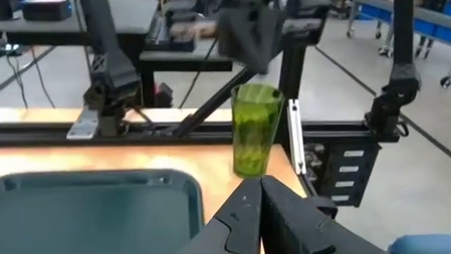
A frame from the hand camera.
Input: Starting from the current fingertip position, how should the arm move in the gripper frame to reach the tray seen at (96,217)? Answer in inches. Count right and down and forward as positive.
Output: (-8.4, 8.9, 12.7)
